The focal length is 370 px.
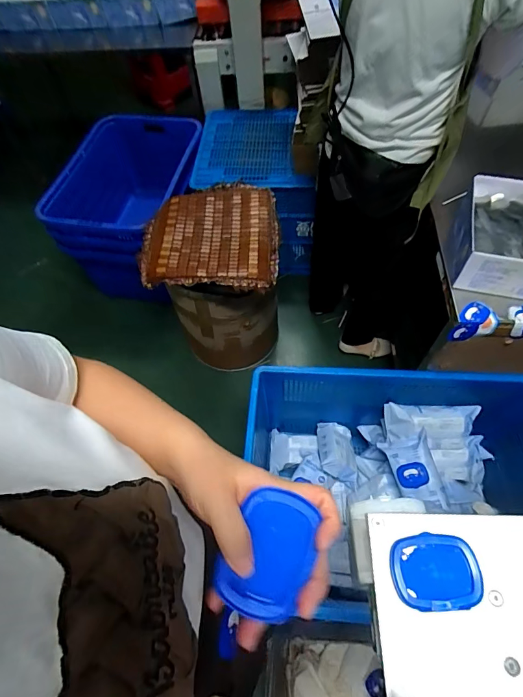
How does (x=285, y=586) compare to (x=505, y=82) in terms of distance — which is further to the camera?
(x=505, y=82)

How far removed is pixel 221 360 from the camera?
1532 millimetres

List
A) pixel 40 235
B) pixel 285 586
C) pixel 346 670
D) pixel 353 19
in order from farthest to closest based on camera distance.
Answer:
pixel 40 235 > pixel 346 670 > pixel 353 19 > pixel 285 586

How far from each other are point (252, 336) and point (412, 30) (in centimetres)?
91.9

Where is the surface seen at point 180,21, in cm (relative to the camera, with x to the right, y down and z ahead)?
(-30.8, -124.7, 142.8)

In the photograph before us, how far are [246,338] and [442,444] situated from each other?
71.8 centimetres

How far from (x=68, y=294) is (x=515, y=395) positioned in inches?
75.25

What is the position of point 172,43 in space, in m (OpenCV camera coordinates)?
(-0.366, -1.260, 1.551)

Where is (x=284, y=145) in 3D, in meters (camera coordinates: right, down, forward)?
(0.091, -0.799, 1.477)

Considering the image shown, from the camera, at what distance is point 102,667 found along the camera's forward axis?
187mm

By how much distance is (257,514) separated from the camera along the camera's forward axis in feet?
0.857

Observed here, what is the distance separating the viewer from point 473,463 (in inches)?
42.69

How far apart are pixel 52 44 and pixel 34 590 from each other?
7.153ft

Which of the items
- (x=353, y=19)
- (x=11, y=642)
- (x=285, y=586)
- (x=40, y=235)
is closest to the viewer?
(x=11, y=642)

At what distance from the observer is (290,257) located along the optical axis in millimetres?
1704

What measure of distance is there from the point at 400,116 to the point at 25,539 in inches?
37.79

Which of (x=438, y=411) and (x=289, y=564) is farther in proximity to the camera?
(x=438, y=411)

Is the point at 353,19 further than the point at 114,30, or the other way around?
the point at 114,30

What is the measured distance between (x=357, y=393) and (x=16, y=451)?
988mm

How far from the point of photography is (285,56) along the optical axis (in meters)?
1.463

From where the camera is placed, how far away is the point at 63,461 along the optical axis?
0.231 metres

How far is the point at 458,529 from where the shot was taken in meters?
0.382

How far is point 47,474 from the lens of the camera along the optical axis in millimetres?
219
